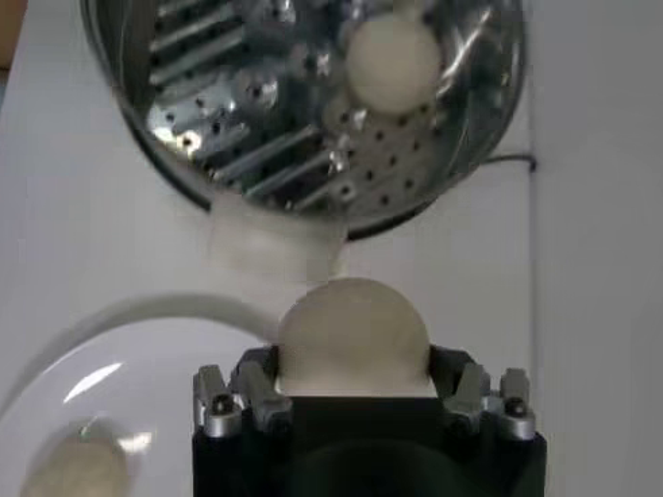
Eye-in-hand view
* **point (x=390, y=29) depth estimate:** 34.0 cm
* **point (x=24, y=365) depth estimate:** 40.5 cm
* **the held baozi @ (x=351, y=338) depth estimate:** 22.5 cm
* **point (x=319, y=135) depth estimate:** 35.3 cm
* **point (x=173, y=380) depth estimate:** 42.1 cm
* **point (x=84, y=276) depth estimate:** 43.0 cm
